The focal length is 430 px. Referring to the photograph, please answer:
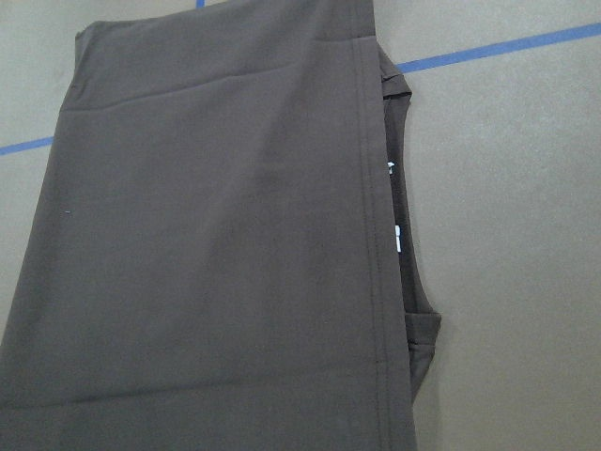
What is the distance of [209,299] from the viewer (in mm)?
323

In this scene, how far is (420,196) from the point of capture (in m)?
0.302

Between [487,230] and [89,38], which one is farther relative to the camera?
[89,38]

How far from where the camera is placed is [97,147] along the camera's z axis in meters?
0.422

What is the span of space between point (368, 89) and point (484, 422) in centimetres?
24.5

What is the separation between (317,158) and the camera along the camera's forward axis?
13.25 inches

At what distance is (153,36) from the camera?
17.98 inches

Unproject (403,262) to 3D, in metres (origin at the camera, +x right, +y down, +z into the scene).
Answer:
(0.067, 0.026, 0.288)

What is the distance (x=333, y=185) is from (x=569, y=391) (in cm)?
19.2

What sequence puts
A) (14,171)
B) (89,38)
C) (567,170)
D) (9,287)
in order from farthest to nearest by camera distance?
(89,38), (14,171), (9,287), (567,170)

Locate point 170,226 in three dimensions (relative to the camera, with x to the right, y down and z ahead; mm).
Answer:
(-109, 2, 359)

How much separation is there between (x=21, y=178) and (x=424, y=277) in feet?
1.345

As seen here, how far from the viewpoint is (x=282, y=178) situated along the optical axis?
340 mm

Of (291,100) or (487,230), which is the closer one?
(487,230)

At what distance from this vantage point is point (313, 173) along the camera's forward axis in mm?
333

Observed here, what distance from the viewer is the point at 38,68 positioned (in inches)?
19.96

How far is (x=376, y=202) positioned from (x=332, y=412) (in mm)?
142

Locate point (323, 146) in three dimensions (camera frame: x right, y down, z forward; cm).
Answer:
(1.7, -6.1, 33.9)

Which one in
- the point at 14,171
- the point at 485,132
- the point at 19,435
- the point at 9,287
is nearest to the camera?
the point at 485,132

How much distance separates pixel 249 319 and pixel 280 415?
67mm

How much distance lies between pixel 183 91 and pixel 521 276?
32.7 cm

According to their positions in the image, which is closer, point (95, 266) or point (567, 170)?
point (567, 170)

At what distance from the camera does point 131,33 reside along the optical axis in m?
0.470
